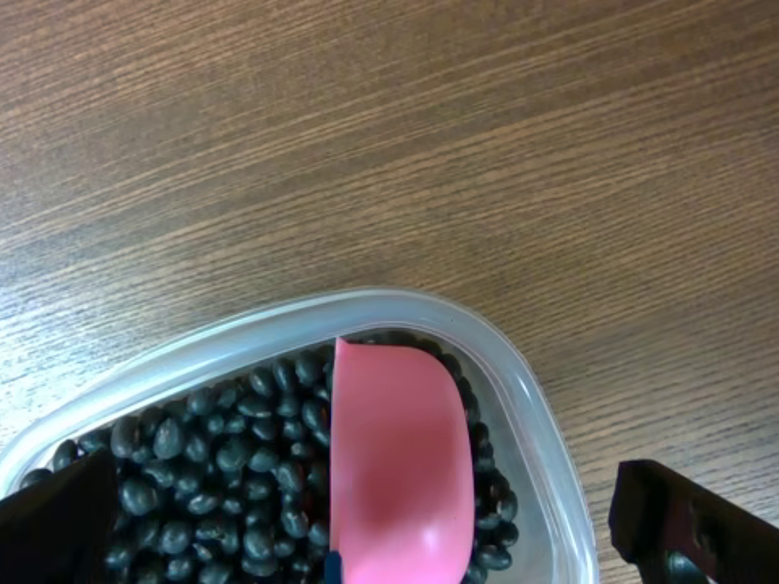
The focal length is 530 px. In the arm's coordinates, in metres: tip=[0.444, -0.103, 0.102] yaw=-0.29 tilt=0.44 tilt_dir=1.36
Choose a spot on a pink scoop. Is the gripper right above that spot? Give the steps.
Pink scoop: pixel (401, 455)
Spot straight below the gripper: (378, 430)
Offset right in the picture ≈ 0.006 m
Offset up in the picture ≈ -0.007 m
Picture right, in the arm's axes = (cos(yaw), sin(yaw)) = (cos(-0.29), sin(-0.29)) = (0.958, -0.286)
Picture up, in the arm's axes = (-sin(yaw), cos(yaw)) = (0.286, 0.958)
Move = offset right × picture right + offset up × picture up = 0.006 × (0.958, -0.286) + (-0.007) × (0.286, 0.958) = (0.004, -0.008) m
Goal = tip + move = (0.444, -0.103) + (0.004, -0.008) = (0.448, -0.111) m
Distance to move = √(0.004² + (-0.008)²) = 0.009 m
Lined up (within 0.02 m)? 0.009 < 0.02, so yes
